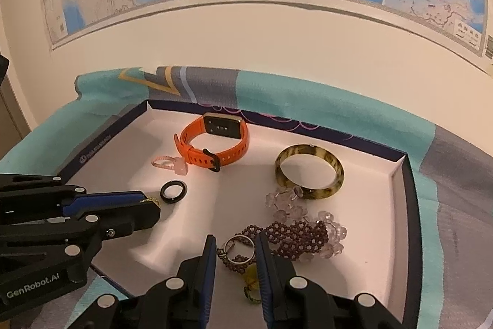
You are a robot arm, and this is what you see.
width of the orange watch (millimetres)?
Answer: 67
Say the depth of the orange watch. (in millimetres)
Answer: 222
